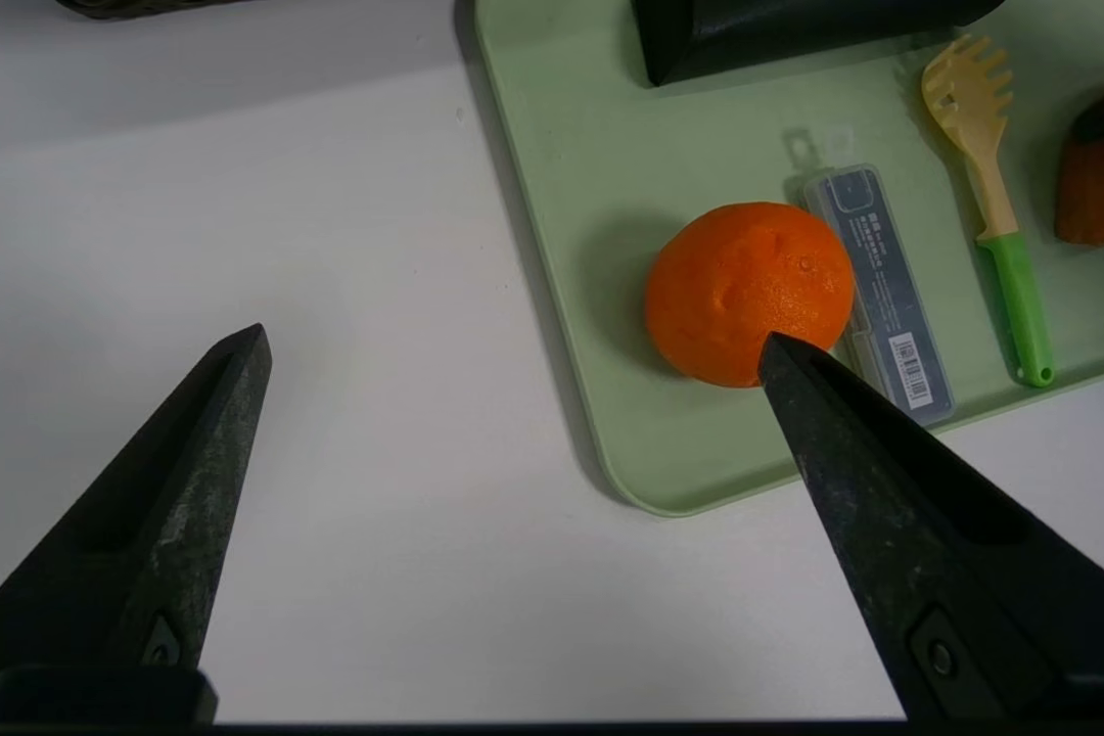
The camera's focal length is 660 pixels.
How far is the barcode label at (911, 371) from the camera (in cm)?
29.9
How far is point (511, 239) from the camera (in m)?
0.297
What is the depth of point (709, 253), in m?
0.242
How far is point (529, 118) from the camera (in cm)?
30.2
